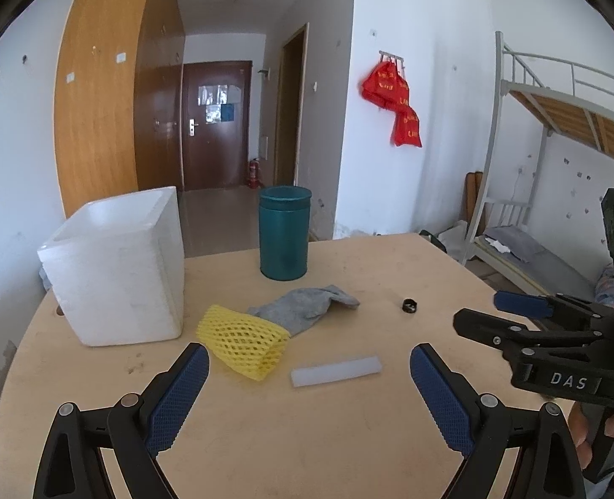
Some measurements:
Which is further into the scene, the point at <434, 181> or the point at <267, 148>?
In terms of distance to the camera, between the point at <434, 181> and the point at <267, 148> the larger belongs to the point at <267, 148>.

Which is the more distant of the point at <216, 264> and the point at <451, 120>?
Of the point at <216, 264> and the point at <451, 120>, the more remote from the camera is the point at <451, 120>.

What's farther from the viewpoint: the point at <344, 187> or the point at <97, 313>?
Out of the point at <344, 187> and the point at <97, 313>, the one further from the camera is the point at <344, 187>.

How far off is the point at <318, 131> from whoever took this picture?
The distance from the camera to the point at <318, 131> comes out to 1.82 m.

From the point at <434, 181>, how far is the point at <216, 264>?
Straight-line distance, the point at <434, 181> to the point at <216, 264>: 1.99 m.

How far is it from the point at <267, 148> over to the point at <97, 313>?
The real-world distance between the point at <267, 148> and the point at <97, 313> is approximately 3.32 m.

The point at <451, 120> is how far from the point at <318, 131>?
The segment joining the point at <318, 131> and the point at <451, 120> has a length of 1.11 m.

